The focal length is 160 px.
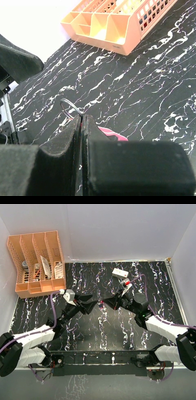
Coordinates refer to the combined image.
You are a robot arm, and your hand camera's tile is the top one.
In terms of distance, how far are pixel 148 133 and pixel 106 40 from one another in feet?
1.020

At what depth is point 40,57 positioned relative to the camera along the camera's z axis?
70.1cm

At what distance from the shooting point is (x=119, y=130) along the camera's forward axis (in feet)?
1.151

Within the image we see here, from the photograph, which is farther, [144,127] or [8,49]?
[144,127]

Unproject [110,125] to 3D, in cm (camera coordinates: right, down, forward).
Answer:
(2.8, 6.3, 36.9)

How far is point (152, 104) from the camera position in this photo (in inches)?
13.86

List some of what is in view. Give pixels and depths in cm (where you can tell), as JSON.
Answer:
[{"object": "pink key", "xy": [110, 133], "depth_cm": 35.6}, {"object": "thin metal keyring", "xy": [67, 105]}]

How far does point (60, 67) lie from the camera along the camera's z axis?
0.609 meters

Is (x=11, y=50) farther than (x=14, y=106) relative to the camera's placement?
No

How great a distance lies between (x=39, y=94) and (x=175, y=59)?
1.452 ft

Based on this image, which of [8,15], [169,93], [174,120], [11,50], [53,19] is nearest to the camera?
[11,50]

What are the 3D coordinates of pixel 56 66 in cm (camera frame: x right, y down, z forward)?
(-16.3, -12.5, 62.7)

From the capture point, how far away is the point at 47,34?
0.667 meters

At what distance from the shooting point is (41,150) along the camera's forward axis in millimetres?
39

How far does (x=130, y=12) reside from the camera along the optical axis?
20.59 inches

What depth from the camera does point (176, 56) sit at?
1.299 feet

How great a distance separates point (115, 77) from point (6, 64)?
1.006 ft

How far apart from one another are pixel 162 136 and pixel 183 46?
0.783 ft
